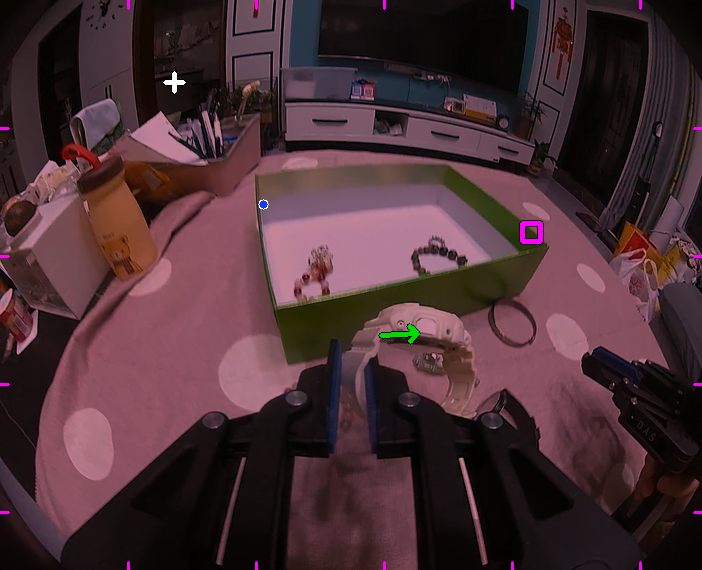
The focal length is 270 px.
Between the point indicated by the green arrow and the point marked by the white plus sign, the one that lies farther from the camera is the point marked by the white plus sign.
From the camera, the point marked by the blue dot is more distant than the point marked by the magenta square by 6 cm.
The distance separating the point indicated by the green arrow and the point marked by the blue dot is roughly 27 cm.
